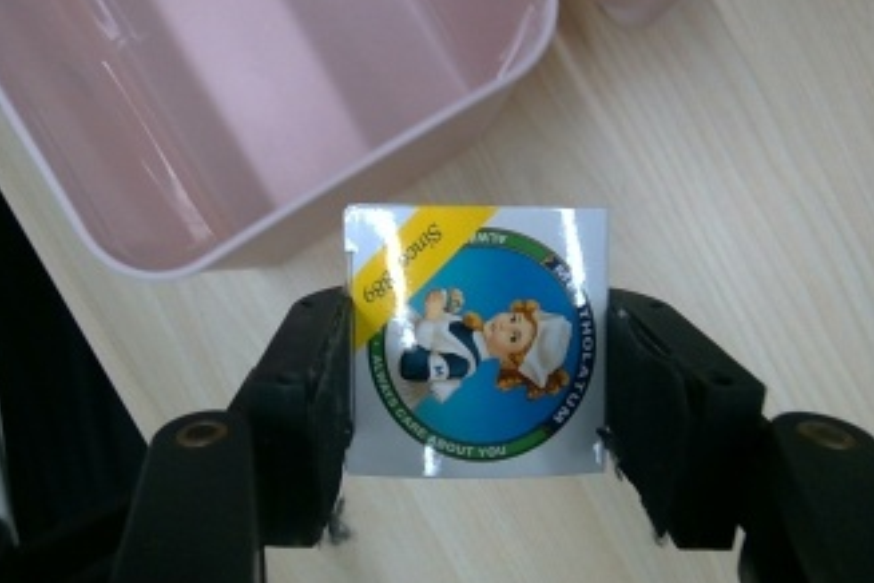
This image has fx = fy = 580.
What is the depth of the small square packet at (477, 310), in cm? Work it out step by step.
Actual span ≈ 4.6 cm
Edge pixels: (477, 207), (477, 477)
Apparent span = 477 - 207 = 270 px
Depth = focal length × actual span / apparent span = 580 × 4.6 / 270 = 9.9 cm
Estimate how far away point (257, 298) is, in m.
0.298
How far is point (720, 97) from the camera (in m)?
0.296
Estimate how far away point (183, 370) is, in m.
0.298
